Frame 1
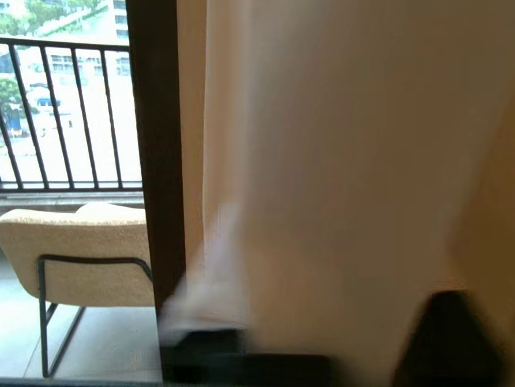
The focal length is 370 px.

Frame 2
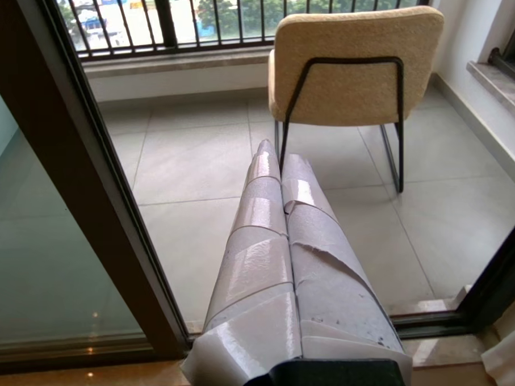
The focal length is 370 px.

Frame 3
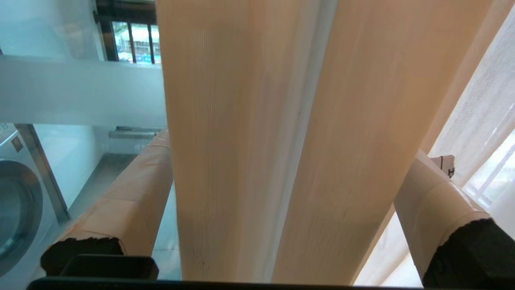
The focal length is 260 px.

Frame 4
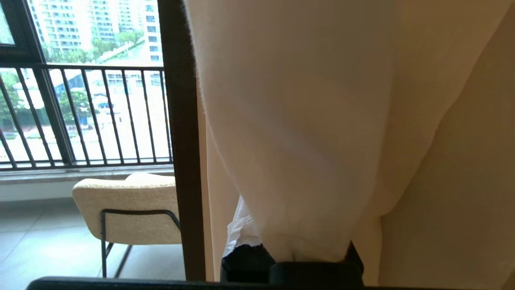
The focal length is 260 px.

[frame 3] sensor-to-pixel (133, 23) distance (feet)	5
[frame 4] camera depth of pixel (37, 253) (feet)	5
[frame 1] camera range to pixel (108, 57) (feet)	6
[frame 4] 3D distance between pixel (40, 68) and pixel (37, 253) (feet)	4
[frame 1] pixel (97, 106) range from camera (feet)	6
